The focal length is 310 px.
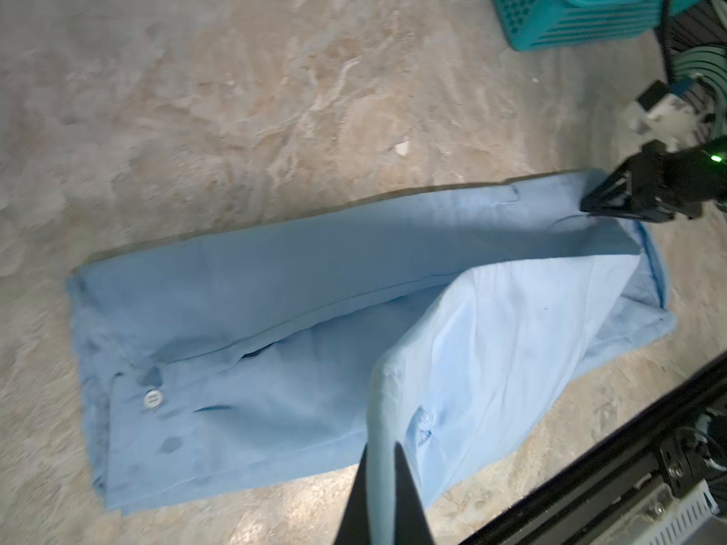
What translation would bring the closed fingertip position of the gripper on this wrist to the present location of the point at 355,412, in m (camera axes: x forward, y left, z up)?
(0.184, 0.011, -0.067)

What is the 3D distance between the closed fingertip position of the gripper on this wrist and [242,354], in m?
0.207

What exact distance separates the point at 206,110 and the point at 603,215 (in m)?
0.476

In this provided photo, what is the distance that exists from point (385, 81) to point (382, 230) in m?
0.184

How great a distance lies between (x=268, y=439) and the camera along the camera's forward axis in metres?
0.256

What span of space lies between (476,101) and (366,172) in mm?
190

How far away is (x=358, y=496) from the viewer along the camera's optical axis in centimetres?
6.9

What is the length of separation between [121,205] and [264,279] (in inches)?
5.35

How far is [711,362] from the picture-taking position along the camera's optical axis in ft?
1.442

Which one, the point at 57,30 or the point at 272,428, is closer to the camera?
the point at 272,428

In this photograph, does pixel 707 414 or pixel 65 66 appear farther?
pixel 707 414

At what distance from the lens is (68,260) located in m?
0.266

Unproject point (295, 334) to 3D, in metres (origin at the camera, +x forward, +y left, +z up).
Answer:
(0.283, 0.062, -0.053)

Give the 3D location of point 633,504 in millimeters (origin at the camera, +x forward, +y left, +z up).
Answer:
(357, -338, -271)

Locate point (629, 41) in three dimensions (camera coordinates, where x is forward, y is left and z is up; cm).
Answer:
(50.6, -45.7, 37.0)

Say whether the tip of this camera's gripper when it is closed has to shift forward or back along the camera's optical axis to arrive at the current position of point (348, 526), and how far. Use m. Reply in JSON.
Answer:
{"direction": "back", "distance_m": 0.031}

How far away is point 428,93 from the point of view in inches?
15.05

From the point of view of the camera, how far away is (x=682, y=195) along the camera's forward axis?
0.994 feet

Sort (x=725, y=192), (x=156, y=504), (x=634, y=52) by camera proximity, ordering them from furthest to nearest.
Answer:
(x=634, y=52)
(x=725, y=192)
(x=156, y=504)

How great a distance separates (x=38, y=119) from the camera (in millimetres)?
277

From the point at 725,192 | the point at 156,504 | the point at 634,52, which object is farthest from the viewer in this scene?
the point at 634,52

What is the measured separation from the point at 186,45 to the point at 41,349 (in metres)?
0.286

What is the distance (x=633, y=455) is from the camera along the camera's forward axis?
37.0 centimetres

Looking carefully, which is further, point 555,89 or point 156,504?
point 555,89

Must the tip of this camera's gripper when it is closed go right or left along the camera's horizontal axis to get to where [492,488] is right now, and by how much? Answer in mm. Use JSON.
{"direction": "right", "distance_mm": 136}

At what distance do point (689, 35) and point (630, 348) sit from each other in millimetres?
574

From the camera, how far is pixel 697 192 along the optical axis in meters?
0.293
